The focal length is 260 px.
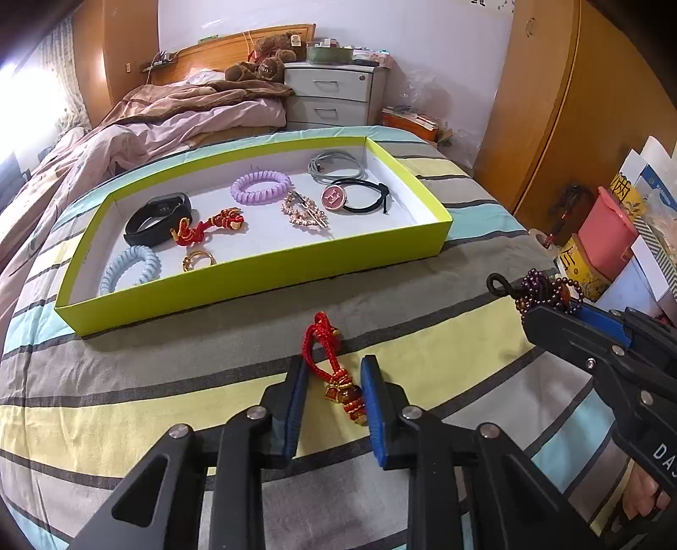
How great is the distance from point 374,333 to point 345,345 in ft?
0.059

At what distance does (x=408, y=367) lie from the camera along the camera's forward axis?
0.130m

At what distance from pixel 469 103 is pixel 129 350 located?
1669 millimetres

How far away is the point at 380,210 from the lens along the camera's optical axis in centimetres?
20.5

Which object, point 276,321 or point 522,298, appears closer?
point 522,298

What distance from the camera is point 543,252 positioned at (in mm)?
199

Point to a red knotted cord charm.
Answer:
(334, 372)

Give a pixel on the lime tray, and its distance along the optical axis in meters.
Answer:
(262, 275), 0.138 meters

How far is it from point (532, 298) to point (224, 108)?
1027 mm

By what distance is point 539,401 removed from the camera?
11.4 centimetres

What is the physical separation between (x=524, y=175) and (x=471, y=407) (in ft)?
2.841

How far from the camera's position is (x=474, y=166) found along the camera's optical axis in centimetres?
126.5

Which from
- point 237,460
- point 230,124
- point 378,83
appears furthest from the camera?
point 378,83

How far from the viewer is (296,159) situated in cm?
23.2

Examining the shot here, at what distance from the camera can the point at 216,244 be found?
17.1 cm

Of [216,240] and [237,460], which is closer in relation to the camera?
[237,460]

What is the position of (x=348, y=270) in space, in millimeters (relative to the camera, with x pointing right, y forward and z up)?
(7, 160, 16)

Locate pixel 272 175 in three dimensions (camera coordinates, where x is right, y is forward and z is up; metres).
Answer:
(-0.060, 0.223, 0.114)

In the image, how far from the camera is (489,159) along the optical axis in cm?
100.0
